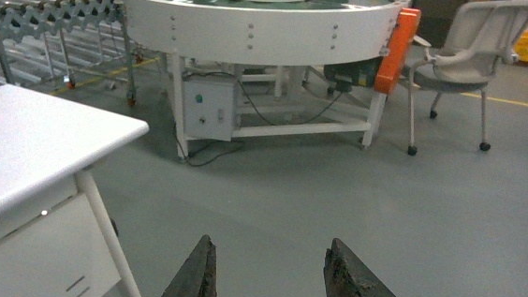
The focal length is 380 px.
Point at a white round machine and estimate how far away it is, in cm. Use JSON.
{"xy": [183, 17], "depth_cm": 169.0}
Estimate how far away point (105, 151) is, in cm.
70.2
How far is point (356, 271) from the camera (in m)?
0.082
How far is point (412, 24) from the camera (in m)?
1.852
